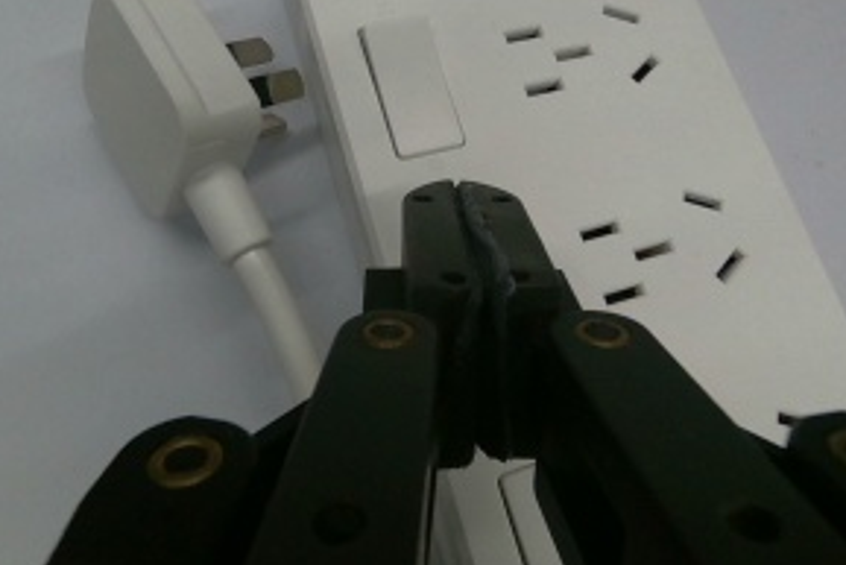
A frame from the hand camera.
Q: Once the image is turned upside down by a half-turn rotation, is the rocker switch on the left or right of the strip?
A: right
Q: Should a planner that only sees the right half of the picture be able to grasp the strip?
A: yes
